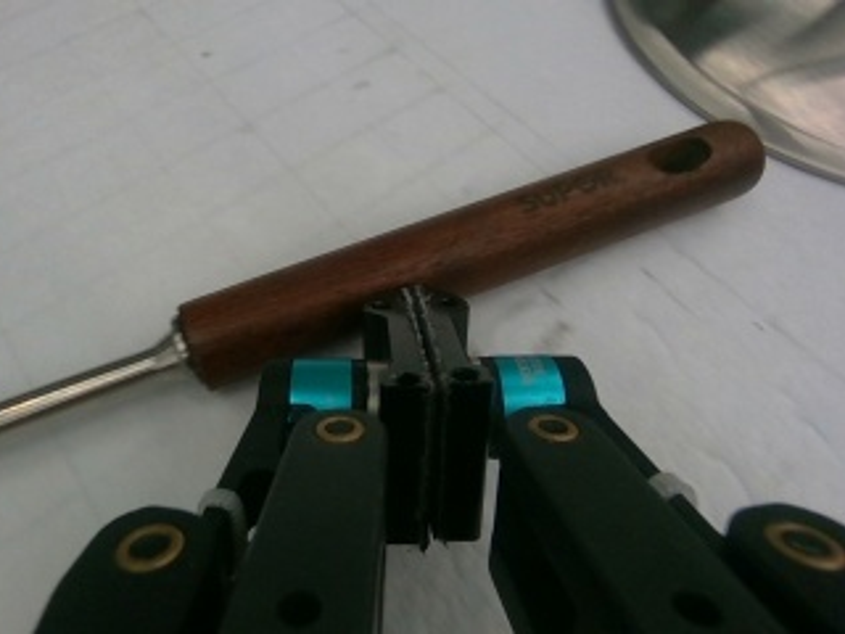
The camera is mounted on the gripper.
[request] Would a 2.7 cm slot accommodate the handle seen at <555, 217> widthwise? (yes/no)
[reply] yes
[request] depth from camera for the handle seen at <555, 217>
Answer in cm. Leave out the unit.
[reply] 11.5
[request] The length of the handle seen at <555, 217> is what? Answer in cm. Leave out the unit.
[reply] 12.6
